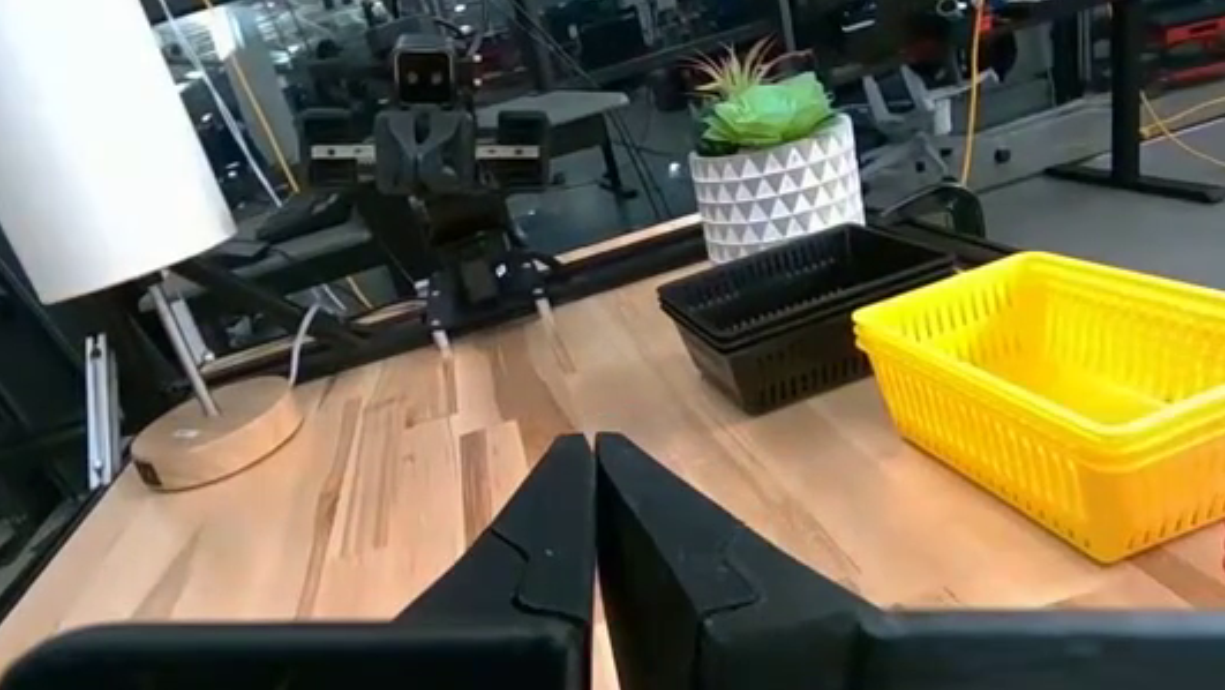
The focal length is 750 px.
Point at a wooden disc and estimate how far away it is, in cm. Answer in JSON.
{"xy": [218, 432], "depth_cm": 61.9}
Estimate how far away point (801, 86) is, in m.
0.60
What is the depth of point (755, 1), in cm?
358.3
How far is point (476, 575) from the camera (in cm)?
6.4
